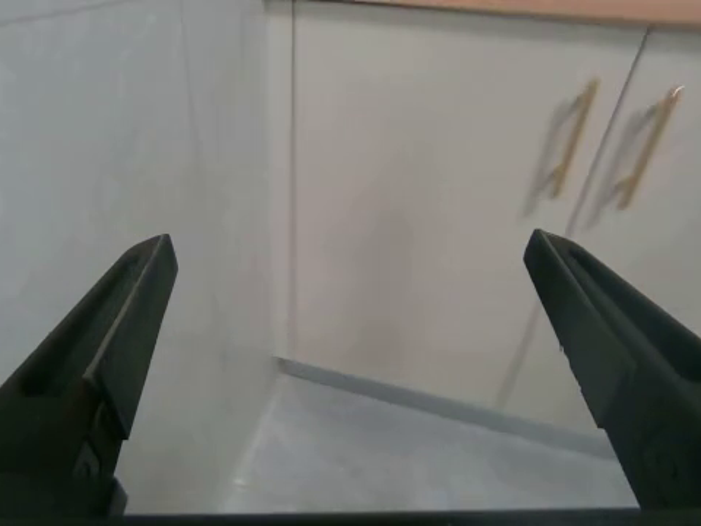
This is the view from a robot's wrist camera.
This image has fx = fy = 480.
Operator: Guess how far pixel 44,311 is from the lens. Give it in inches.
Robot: Around 13.3 inches
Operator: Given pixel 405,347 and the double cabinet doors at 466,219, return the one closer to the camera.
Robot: The double cabinet doors at 466,219
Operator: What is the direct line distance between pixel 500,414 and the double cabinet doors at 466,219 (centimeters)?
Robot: Around 42.2 centimeters
